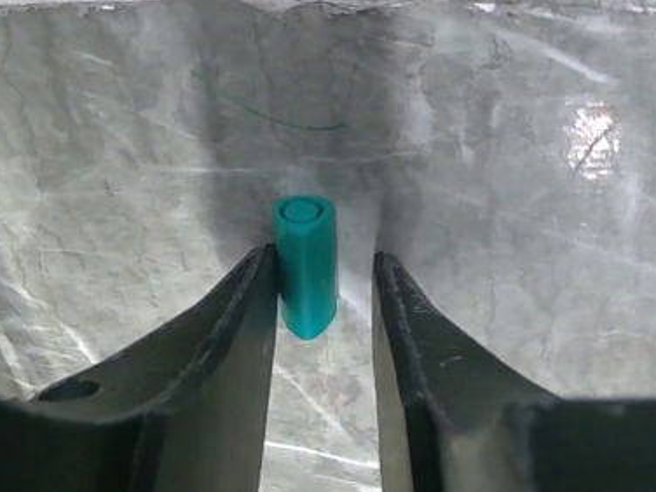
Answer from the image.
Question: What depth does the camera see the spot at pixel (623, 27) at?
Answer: 113 millimeters

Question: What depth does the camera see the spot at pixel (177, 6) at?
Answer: 119 millimeters

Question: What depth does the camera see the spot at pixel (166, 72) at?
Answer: 127 millimeters

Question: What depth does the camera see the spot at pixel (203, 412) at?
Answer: 81 millimeters

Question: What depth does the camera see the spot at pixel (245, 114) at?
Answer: 131 millimeters

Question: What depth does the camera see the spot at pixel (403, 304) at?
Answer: 109 millimeters

